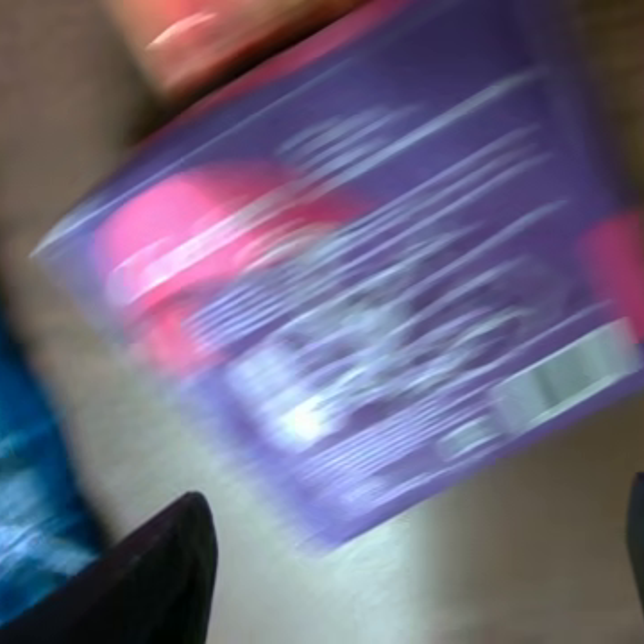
To slide the barcode near (594, 364) horizontally in the image until it touches the purple package near (356, 251), which way does the barcode near (594, 364) move, right or left? -> left
If the barcode near (594, 364) and the purple package near (356, 251) were packed into a tray keeping their left-to-right order from the photo, which end would the purple package near (356, 251) go in, right or left? -> left
Measuring distance in pixels from the image's bottom edge, which of the barcode near (594, 364) or the purple package near (356, 251) is farther? -> the purple package
Which of the purple package near (356, 251) or the barcode near (594, 364) survives longer if the picture is cropped upward from its bottom? -> the purple package
